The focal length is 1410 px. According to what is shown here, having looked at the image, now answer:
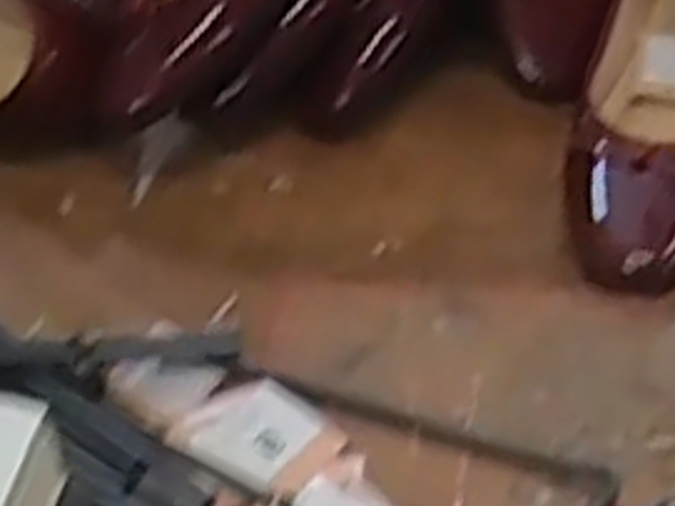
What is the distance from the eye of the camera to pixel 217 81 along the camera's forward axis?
0.73 m

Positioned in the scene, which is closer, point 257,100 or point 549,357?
point 549,357

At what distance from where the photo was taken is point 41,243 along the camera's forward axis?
67.5 cm

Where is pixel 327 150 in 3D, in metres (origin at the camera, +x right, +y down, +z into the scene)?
(-0.005, -0.051, 0.704)

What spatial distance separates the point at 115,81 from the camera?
68.1 cm

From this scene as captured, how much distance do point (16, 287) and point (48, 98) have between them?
91mm

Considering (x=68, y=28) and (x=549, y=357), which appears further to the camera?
(x=68, y=28)

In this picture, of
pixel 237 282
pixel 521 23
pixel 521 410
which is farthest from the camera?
pixel 521 23

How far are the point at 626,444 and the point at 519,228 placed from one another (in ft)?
0.47

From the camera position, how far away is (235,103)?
0.74 metres

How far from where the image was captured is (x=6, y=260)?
2.210ft

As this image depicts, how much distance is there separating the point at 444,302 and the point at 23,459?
207 millimetres

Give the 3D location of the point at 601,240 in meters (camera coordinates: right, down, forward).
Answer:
(0.119, -0.006, 0.632)

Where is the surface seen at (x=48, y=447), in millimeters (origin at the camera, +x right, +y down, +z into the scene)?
(-97, 66, 485)

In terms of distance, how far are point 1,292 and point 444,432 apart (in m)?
0.23

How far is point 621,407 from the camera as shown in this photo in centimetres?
57.4

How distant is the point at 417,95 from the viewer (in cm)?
71.9

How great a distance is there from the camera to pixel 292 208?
0.68m

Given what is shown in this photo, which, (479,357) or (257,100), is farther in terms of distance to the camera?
(257,100)

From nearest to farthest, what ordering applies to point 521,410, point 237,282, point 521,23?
point 521,410
point 237,282
point 521,23

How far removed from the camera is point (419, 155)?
27.52 inches

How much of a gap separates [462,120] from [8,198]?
0.23 metres

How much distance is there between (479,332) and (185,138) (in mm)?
213
